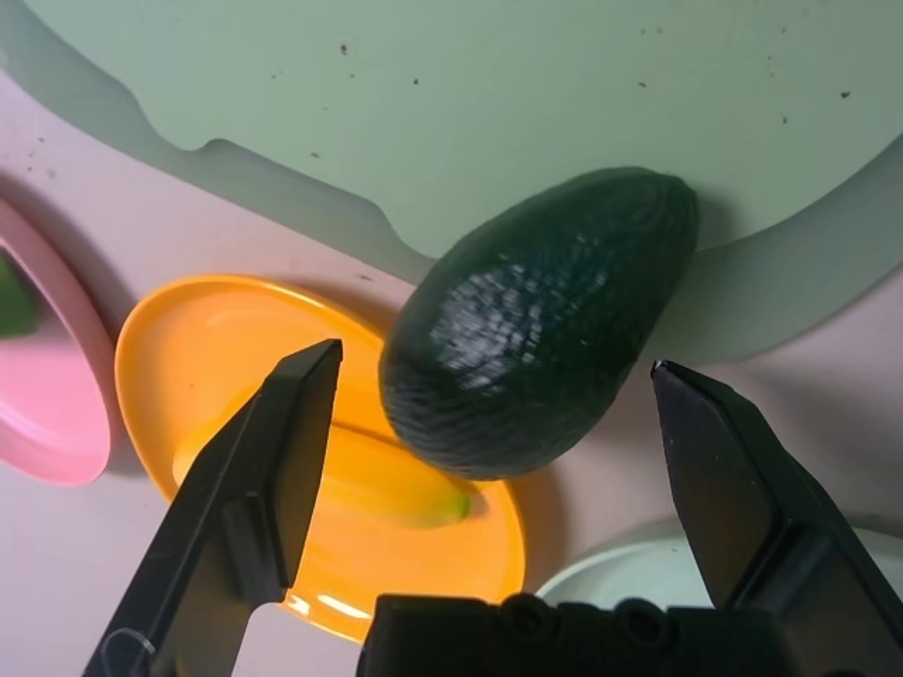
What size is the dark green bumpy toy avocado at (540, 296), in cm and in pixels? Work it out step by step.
True size ≈ 8.7 cm
Edge pixels: (442, 469), (613, 169)
Size in the image = √((613 - 442)² + (469 - 169)²) = 345 px
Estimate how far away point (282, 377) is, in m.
0.102
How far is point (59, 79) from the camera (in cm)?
20.7
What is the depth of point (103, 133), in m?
0.212
